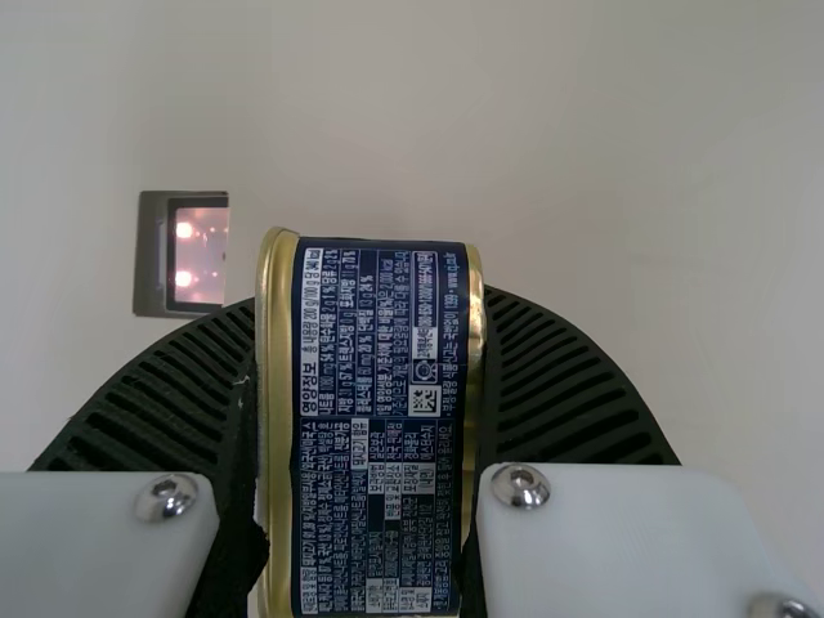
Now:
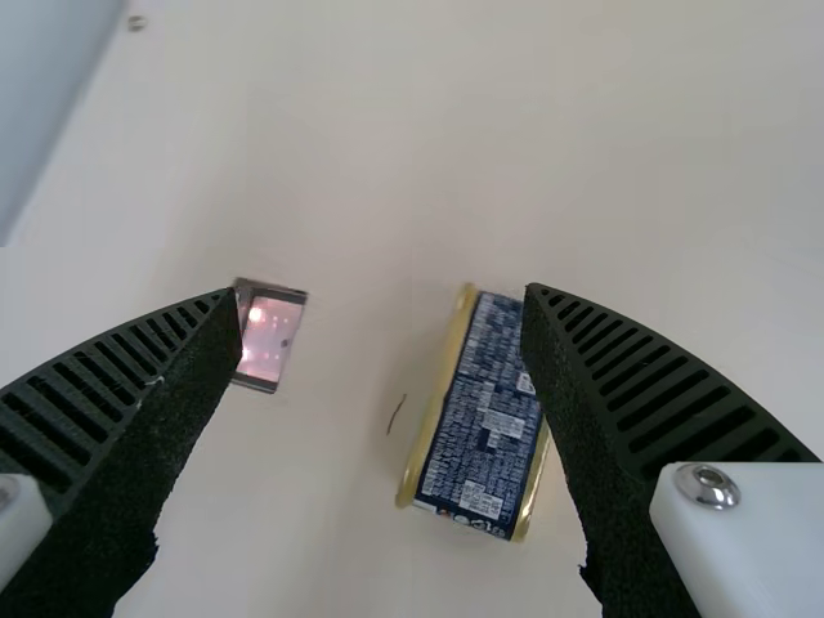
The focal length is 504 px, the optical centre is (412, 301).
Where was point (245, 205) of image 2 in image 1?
[142, 102]
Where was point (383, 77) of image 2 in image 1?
out of view
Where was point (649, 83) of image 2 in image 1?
out of view
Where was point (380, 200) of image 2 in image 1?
[301, 61]
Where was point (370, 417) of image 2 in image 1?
hidden
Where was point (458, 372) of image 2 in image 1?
moved
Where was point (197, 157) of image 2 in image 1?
[69, 51]
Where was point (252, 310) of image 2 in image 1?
[179, 226]
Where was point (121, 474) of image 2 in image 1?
on the gripper
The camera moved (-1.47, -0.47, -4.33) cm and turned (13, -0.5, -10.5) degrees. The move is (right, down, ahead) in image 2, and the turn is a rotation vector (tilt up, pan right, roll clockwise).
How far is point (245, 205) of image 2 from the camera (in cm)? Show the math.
Same point in image 1: (142, 102)
Lens distortion: small
Corrected for the turn = (142, 102) rotated by (-13, 0.5, 10.5) degrees = (194, 184)
Parallax in x = 194 - 245 = -51 px
Pixels from centre = 194 - 412 = -218 px
Depth = (focal length * move right - pixels from centre * move ahead) / parallax = (504 * (-1.47) - (-218) * (-4.33)) / (-51) = (-740.88 - 943.94) / (-51) = -1684.82 / (-51) = 33.0 cm
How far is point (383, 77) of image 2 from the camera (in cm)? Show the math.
Same point in image 1: out of view, so can't triangulate
Estimated depth: about 32.8 cm
